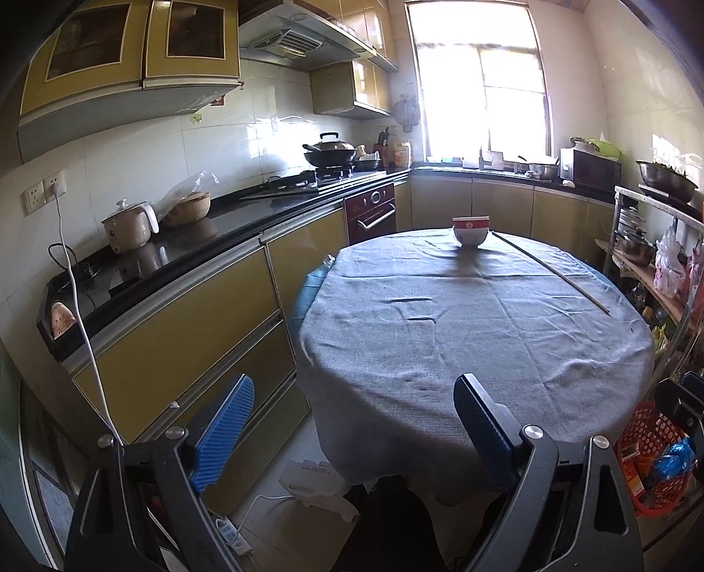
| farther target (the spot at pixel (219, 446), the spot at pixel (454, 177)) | the spot at pixel (454, 177) |
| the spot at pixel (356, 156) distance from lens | 1.873m |
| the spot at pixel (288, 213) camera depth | 0.689m |
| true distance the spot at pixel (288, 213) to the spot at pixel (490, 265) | 0.560m |
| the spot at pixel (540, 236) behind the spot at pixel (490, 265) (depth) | 0.770m |
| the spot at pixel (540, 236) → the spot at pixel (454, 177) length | 0.689m |
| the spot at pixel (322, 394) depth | 0.385m |
